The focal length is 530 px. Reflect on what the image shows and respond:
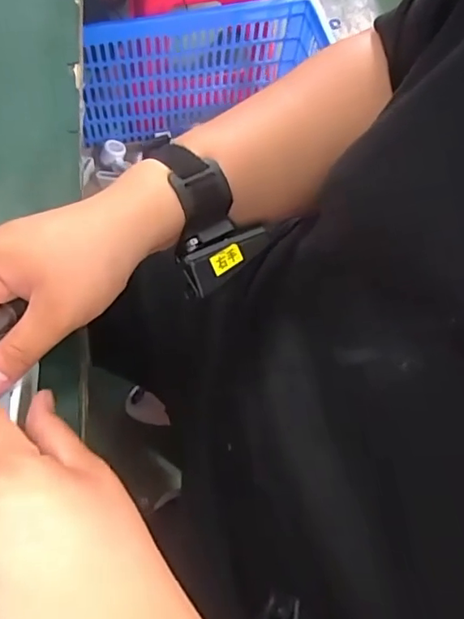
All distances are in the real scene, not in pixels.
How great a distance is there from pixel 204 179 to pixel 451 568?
21.4 cm

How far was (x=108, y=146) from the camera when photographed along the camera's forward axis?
3.987 feet

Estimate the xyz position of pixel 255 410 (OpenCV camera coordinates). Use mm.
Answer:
(12, 64, 393)

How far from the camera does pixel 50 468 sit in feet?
0.76

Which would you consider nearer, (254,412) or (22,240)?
(22,240)

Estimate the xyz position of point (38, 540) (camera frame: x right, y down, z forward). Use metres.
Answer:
(-0.076, 0.086, 0.216)

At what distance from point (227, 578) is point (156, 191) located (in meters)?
0.30

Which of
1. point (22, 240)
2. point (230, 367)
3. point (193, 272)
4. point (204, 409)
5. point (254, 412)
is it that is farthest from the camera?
point (204, 409)

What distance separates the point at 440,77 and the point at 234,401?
0.26 m

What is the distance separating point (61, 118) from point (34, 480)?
32.5 centimetres

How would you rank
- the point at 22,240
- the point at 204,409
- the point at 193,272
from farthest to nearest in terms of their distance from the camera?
the point at 204,409 > the point at 193,272 > the point at 22,240

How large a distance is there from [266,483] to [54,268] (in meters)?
0.19

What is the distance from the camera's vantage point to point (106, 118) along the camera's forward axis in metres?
1.17

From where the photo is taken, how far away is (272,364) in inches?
14.89

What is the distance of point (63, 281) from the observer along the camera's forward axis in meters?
0.29

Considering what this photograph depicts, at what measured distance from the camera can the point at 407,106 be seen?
276 millimetres

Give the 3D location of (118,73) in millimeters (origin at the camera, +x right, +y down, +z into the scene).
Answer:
(-245, -515, 1049)

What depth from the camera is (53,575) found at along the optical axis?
0.717 feet

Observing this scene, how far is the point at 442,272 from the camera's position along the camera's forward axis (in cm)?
26.1

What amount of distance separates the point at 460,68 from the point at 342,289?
0.13 meters

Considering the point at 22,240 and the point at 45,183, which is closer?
the point at 22,240

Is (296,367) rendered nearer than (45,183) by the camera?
Yes

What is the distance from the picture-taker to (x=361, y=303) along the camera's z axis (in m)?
0.31
